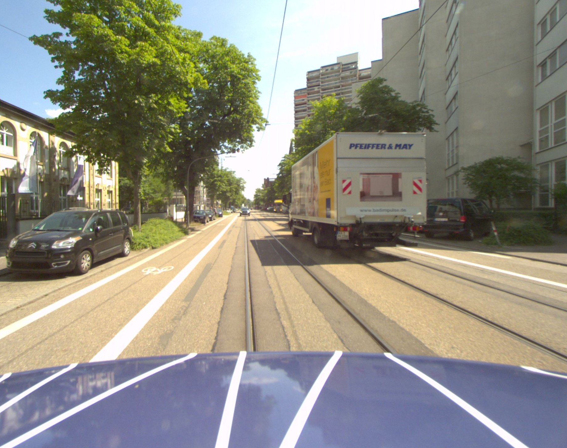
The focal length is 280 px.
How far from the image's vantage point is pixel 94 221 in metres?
7.25

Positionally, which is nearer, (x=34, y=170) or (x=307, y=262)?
(x=307, y=262)

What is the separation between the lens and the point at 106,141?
9.29 meters

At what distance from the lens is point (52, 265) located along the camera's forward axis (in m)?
5.68

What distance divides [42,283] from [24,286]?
1.12ft

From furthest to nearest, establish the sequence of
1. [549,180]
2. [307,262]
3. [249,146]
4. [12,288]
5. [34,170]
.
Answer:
1. [249,146]
2. [549,180]
3. [34,170]
4. [307,262]
5. [12,288]

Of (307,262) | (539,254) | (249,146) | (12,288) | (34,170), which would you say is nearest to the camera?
(12,288)

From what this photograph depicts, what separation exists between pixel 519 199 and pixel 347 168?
22497mm

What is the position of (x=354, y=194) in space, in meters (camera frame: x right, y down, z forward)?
(1.58, -0.70, 6.93)

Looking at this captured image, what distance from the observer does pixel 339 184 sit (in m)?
7.87

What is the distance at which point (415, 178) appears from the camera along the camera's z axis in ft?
23.6

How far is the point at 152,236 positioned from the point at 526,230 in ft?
51.6

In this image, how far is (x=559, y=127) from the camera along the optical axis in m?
22.6

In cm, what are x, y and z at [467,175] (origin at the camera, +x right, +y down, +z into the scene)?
(1404, -389, 2437)

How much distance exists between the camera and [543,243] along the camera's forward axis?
41.9 ft

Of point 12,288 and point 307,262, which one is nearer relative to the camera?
point 12,288

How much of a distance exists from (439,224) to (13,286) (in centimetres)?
994

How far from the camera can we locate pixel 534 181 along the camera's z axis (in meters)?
22.0

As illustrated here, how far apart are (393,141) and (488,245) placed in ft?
27.1

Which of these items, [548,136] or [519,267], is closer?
[519,267]

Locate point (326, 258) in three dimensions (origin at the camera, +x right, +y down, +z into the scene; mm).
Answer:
(1249, 1065, 9158)

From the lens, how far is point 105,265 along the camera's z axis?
8205 millimetres

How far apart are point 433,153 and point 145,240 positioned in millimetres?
10588
